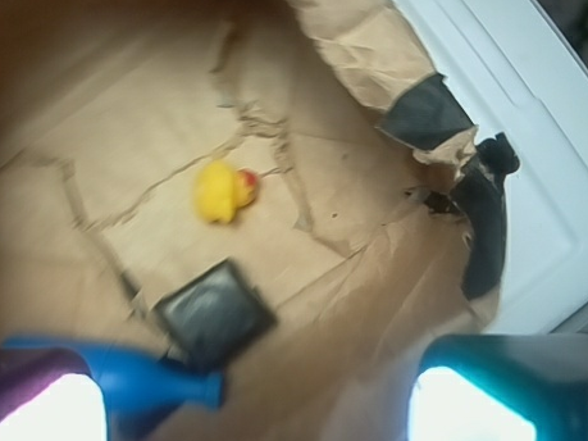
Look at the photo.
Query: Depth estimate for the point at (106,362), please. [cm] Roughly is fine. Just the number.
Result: 19
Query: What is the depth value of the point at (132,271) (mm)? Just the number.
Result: 217
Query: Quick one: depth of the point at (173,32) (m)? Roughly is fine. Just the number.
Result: 0.22
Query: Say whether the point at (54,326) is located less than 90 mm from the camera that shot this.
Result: nope
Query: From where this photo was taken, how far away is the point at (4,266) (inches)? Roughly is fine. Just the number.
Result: 8
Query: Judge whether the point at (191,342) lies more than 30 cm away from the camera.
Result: nope
